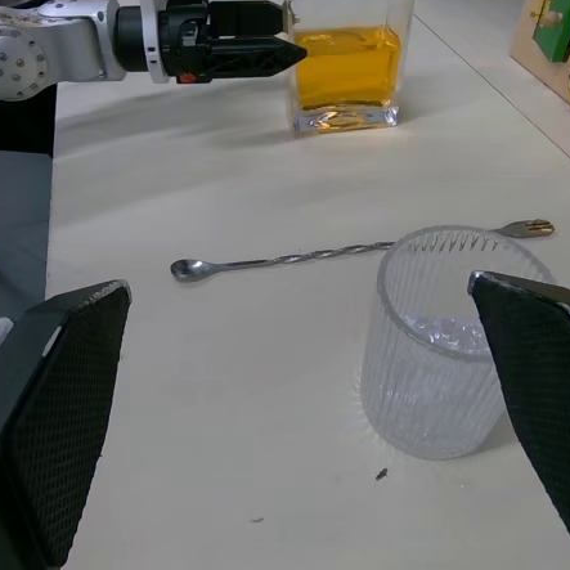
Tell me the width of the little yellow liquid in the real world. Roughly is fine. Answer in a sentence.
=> The span of the little yellow liquid from edge to edge is 8cm.
